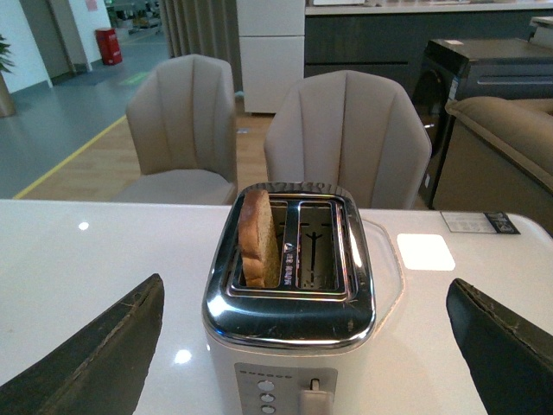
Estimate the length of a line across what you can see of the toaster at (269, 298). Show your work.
Physical size ≈ 15.0 cm
Edge pixels: (203, 298), (374, 298)
Size in pixels = 374 - 203 = 171 px
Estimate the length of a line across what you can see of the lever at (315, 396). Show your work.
Physical size ≈ 2.7 cm
Edge pixels: (300, 396), (333, 396)
Size in pixels = 333 - 300 = 33 px
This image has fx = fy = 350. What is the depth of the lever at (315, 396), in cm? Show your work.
Depth = focal length × physical size / size in pixels = 350 × 2.7 / 33 = 28.6 cm
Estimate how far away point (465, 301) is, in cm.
9.2
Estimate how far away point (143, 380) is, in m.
0.088
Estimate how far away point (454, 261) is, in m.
0.616
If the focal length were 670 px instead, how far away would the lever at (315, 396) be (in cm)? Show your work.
Depth = focal length × physical size / size in pixels = 670 × 2.7 / 33 = 54.8 cm
